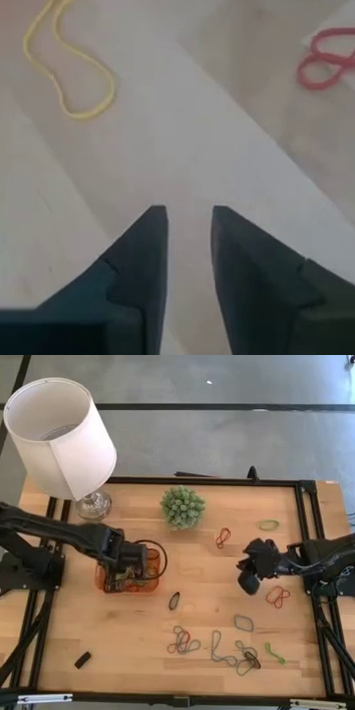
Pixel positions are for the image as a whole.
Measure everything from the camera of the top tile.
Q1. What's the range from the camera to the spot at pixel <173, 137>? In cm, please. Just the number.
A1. 21.5

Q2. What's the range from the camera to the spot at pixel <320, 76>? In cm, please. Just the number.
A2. 21.2

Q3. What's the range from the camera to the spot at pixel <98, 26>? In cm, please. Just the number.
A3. 24.4

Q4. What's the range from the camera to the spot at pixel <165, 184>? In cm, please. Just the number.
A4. 20.8

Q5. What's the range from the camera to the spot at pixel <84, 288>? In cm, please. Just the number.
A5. 6.4

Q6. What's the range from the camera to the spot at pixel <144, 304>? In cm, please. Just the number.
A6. 6.1

